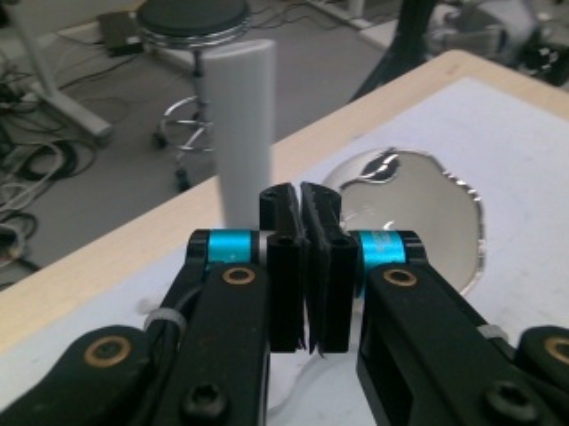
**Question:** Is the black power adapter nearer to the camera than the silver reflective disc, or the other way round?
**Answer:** The silver reflective disc

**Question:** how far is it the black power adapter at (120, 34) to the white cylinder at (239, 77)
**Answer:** 226.4 cm

